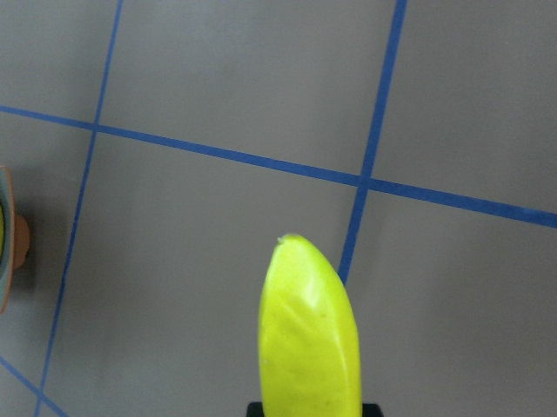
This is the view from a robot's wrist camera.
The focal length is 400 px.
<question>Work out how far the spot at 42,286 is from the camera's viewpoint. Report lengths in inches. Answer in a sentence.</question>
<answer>It's about 23.6 inches away.</answer>
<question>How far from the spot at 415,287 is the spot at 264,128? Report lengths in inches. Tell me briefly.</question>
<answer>Straight line: 8.4 inches.</answer>
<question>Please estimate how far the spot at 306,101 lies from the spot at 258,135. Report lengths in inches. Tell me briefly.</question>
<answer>Straight line: 2.4 inches.</answer>
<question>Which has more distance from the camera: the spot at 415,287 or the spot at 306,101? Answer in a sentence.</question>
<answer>The spot at 306,101 is the farther one.</answer>
